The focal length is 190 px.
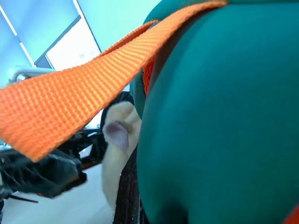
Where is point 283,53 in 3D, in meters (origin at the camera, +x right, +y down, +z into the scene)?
(0.035, -0.015, 0.046)

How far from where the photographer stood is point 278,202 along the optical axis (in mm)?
48

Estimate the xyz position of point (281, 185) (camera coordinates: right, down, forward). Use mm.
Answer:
(35, 19, 47)

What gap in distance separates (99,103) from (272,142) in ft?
0.158

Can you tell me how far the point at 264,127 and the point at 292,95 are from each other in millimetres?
10

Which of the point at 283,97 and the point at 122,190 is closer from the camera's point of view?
the point at 283,97

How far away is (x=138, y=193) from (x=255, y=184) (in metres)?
0.036

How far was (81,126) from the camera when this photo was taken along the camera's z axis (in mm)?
61

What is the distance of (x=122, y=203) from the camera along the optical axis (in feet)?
0.207

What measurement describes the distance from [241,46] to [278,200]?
1.65 inches

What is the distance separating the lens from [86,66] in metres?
0.061

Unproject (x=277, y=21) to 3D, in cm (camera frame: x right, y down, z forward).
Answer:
(3.4, -2.4, 4.8)

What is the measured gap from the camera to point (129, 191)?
0.065 metres

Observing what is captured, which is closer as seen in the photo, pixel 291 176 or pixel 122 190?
pixel 291 176

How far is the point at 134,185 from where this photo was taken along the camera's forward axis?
0.066 meters

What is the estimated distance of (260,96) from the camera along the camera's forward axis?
4.7 cm

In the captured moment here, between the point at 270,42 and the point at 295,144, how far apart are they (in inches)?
1.05

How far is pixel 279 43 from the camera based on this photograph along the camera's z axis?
0.154 ft

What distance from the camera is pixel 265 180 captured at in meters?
0.048
